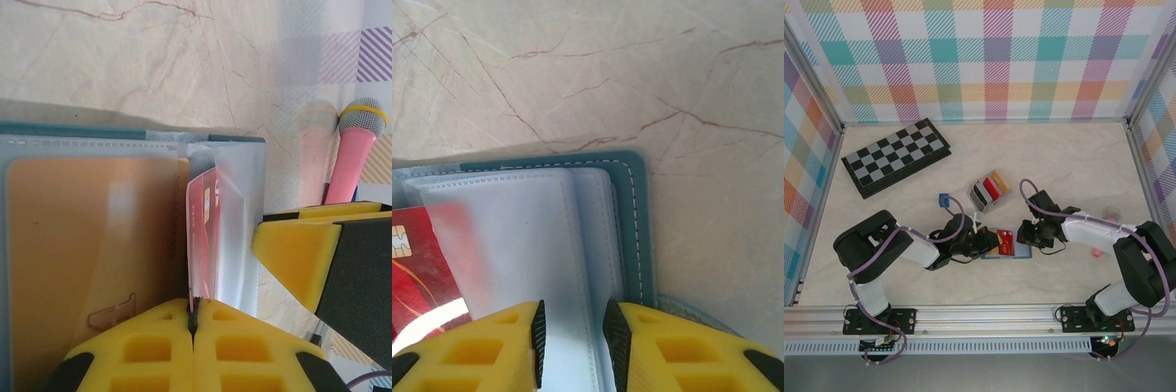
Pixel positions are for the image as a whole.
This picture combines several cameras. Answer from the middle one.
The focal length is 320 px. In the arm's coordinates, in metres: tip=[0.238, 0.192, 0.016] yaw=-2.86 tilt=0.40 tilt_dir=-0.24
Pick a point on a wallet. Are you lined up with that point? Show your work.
Wallet: at (636, 220)
Where the gripper would land: (580, 314)
Error right in the image ≈ 0.014 m
Error up in the image ≈ 0.029 m
Image right, in the arm's axes = (cos(yaw), sin(yaw)) = (cos(-2.86), sin(-2.86)) = (-0.961, -0.278)
Image up, in the arm's axes = (-sin(yaw), cos(yaw)) = (0.278, -0.961)
Move = error right × image right + error up × image up = 0.014 × (-0.961, -0.278) + 0.029 × (0.278, -0.961) = (-0.005, -0.032) m
New position = tip + move = (0.238, 0.192) + (-0.005, -0.032) = (0.233, 0.160) m
Distance to move = √((-0.005)² + (-0.032)²) = 0.032 m
Lined up (within 0.02 m)? 0.032 ≥ 0.02, so no
